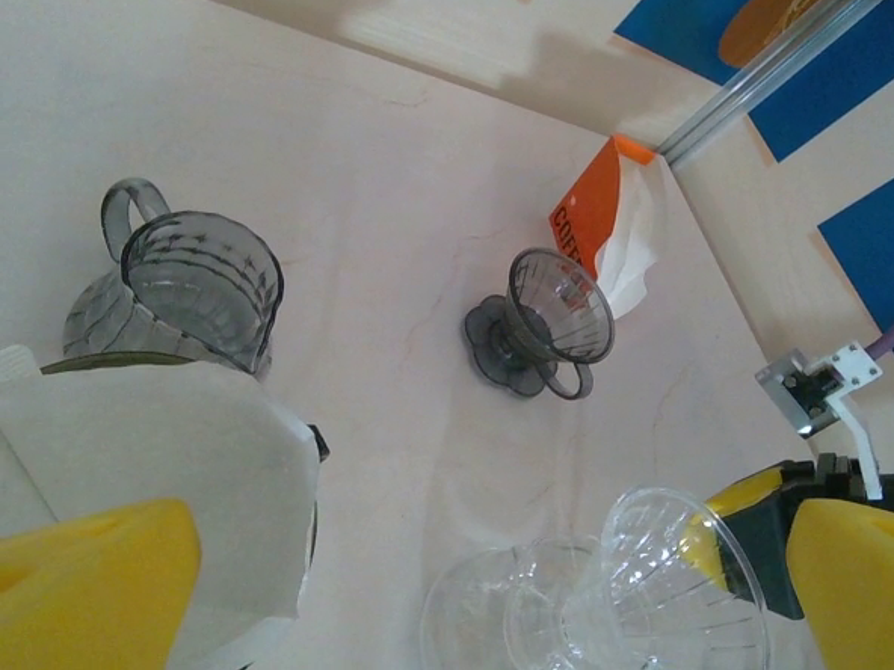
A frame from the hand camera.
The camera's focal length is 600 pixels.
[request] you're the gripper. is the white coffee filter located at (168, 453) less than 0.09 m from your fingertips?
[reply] No.
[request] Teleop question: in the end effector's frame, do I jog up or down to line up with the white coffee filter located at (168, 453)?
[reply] Down.
